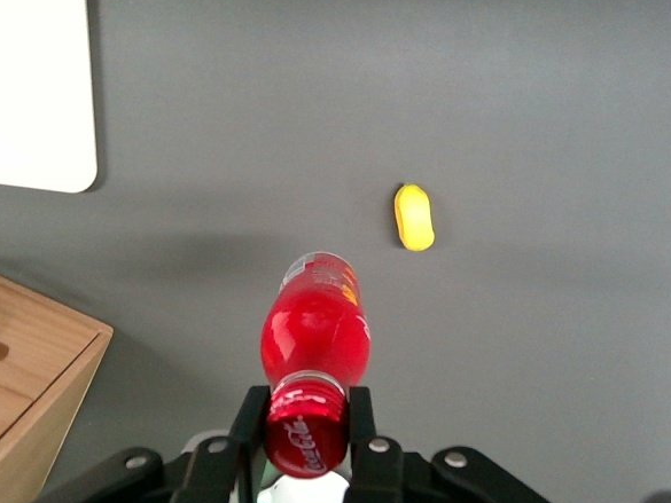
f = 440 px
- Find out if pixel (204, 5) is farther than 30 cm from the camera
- yes
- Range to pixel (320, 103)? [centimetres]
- 52.8 cm
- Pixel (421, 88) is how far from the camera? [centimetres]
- 52.6 cm
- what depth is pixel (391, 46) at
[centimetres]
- 50.8 cm
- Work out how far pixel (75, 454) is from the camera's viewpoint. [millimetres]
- 709 mm
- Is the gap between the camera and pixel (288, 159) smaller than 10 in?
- no
